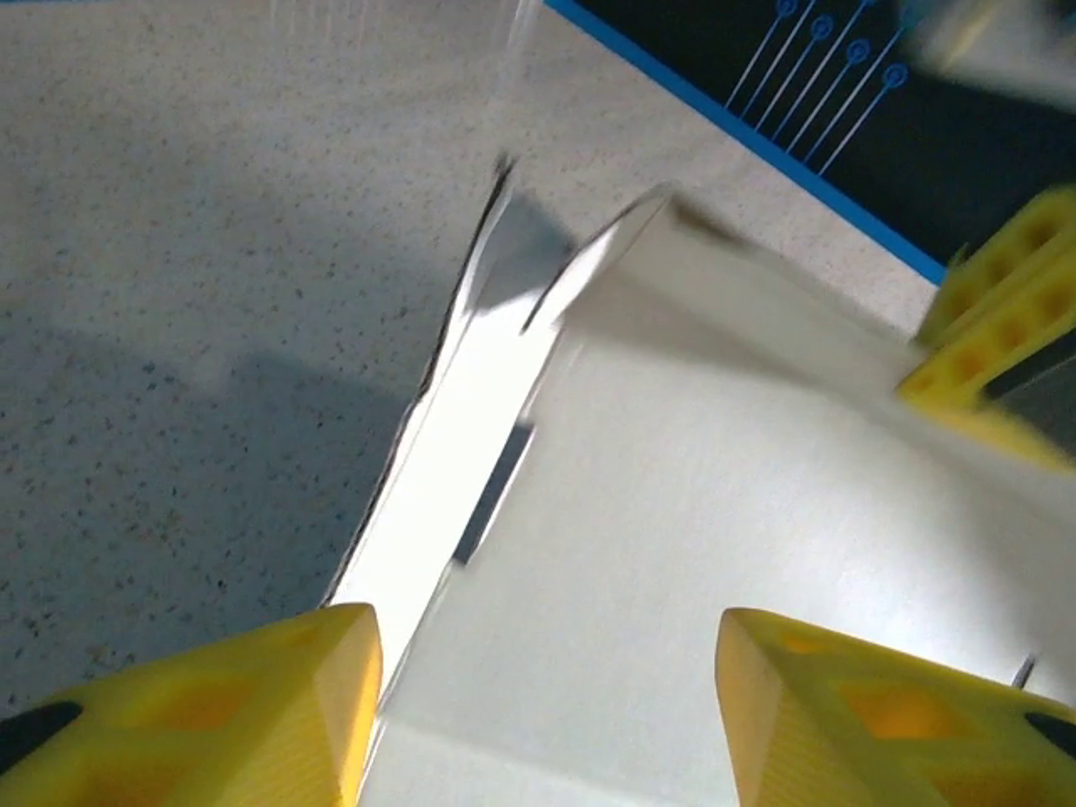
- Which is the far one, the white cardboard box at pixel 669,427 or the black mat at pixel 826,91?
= black mat
